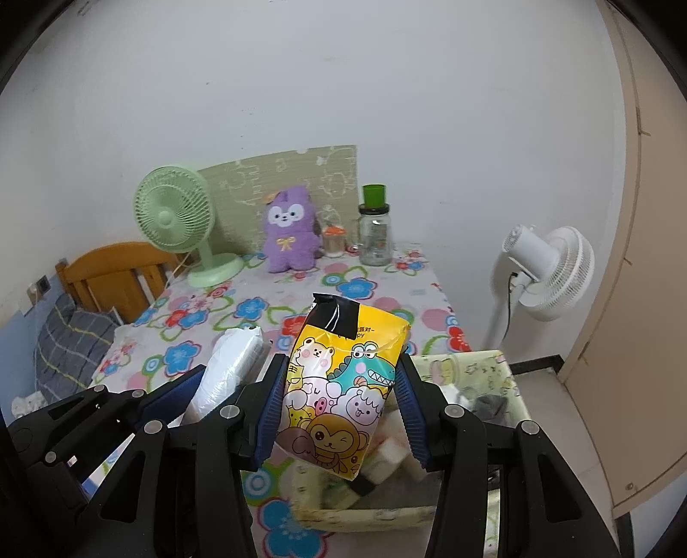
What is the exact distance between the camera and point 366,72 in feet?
1.614

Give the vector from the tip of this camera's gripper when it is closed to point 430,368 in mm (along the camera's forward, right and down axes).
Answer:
(122, 89, 39)

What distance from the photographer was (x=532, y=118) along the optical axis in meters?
0.495

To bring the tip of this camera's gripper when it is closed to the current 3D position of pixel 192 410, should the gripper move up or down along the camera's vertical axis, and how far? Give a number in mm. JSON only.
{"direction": "down", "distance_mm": 25}

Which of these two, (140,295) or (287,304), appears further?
(140,295)

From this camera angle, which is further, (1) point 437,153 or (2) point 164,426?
(1) point 437,153

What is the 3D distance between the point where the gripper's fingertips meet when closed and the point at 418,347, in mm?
297

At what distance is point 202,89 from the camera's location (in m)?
0.496

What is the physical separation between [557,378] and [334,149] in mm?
1502

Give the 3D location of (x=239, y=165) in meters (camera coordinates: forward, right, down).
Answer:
(0.635, -0.284, -0.357)

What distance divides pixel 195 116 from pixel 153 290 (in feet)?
2.100

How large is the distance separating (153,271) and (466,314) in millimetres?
1143

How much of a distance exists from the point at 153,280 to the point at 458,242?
41.75 inches

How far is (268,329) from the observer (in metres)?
0.463

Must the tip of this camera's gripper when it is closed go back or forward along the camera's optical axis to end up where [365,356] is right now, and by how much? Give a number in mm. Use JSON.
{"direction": "back", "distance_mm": 23}

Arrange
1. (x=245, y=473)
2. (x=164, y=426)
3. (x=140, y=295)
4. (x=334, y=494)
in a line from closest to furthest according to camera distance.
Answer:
(x=164, y=426) < (x=334, y=494) < (x=245, y=473) < (x=140, y=295)

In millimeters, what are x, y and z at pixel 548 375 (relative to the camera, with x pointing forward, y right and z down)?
(1056, 1121, 438)

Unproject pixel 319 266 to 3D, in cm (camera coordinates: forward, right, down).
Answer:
(65.4, -5.5, -7.0)

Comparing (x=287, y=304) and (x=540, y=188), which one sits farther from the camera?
(x=540, y=188)

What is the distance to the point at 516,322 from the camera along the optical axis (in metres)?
0.917

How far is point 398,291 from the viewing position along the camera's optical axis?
20.96 inches

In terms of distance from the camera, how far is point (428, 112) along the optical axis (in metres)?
0.543

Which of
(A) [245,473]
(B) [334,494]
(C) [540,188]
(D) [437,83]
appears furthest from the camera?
(C) [540,188]

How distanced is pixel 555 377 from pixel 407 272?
47.28 inches

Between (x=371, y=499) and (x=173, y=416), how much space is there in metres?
0.204

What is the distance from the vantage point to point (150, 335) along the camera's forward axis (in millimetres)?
466

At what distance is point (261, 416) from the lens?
0.255 feet
